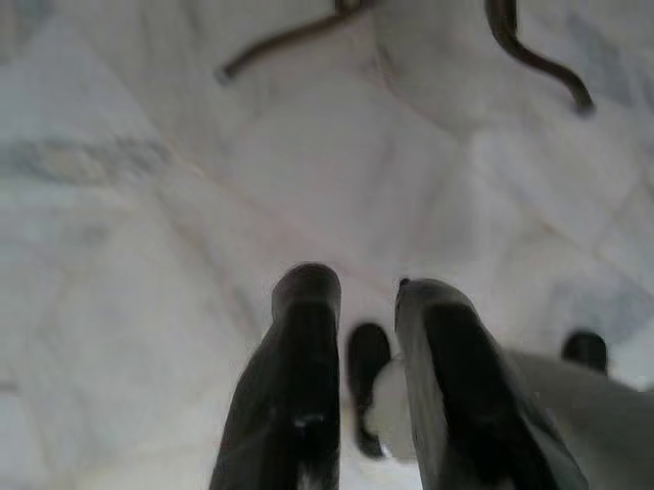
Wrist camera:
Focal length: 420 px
### How far from the point at (37, 425) is the point at (452, 141) in mm?
797 millimetres

### Give an estimate of the distance between the point at (20, 106) and the point at (599, 337). (Unit: mm)
1064 millimetres

### what depth is the point at (452, 141) at
(Unit: mm)
717 millimetres

### Tell me the distance from the viewpoint to the point at (599, 337). (Unit: mm)
664 millimetres

